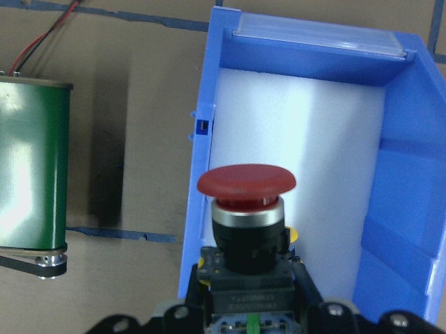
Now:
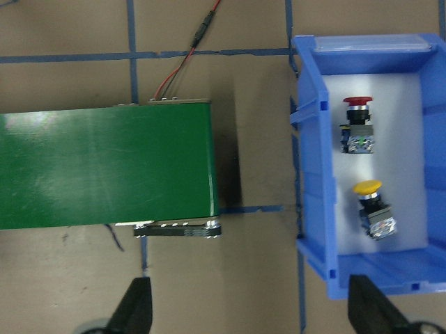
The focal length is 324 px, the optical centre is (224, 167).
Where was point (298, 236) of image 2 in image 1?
hidden
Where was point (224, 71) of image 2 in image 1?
[118, 42]
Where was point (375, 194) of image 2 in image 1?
hidden
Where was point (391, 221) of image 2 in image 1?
hidden
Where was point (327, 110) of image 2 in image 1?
[205, 136]
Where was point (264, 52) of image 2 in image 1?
[178, 24]
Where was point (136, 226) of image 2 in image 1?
out of view
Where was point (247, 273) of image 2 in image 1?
[118, 314]
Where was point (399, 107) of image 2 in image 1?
[349, 133]
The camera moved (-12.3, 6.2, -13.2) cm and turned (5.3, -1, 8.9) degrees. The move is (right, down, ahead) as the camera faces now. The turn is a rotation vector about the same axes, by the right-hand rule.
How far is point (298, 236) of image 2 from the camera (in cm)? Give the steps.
In image 1: hidden, so can't triangulate
Estimated depth ≈ 50.1 cm
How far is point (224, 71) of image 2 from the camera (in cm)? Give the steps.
In image 1: (118, 42)
Lens distortion: small
Without the rotation = (118, 42) rotated by (-5.3, 1, -8.9) degrees = (112, 92)
Shift in x = 112 − 224 = -112 px
Pixels from centre = 112 − 224 = -112 px
Depth = (focal length × move right − pixels from centre × move ahead) ÷ shift = (324 × (-12.3) − (-112) × (-13.2)) ÷ (-112) = (-3985.2 − 1478.4) ÷ (-112) = -5463.6 ÷ (-112) = 48.8 cm
